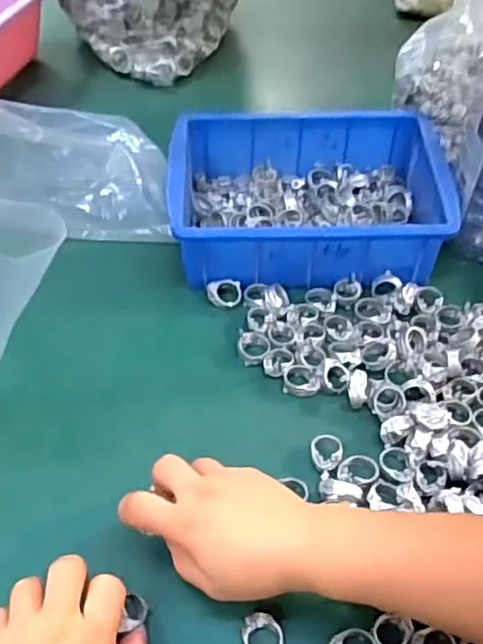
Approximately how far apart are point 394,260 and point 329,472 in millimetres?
207

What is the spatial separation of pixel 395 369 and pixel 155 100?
466mm

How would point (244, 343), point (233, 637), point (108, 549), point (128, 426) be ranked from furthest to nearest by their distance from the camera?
point (244, 343) > point (128, 426) > point (108, 549) > point (233, 637)

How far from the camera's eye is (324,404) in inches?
20.00

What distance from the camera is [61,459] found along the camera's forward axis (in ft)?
1.531

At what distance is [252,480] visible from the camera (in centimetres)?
39.2

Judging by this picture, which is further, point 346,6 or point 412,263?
point 346,6

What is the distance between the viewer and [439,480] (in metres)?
0.452

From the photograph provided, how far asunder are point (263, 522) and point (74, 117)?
46.8 centimetres

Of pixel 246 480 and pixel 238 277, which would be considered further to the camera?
pixel 238 277

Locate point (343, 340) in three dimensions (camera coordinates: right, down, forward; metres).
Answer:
(0.085, 0.018, 0.542)

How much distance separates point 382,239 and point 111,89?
43.5 cm

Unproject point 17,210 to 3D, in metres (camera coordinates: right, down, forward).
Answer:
(-0.106, -0.050, 0.313)

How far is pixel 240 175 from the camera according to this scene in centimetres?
68.7

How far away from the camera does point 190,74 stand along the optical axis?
829mm

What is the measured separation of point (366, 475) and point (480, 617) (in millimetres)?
167

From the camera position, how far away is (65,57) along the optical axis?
0.859 m

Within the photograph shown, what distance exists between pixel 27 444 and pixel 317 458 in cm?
21.7

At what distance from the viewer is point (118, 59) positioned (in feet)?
2.695

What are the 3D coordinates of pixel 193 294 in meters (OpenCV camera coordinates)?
(-0.043, -0.022, 0.583)

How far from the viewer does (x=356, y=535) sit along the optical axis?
0.335 m

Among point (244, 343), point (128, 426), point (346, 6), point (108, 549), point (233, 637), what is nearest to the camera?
point (233, 637)

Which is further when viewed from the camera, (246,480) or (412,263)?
(412,263)
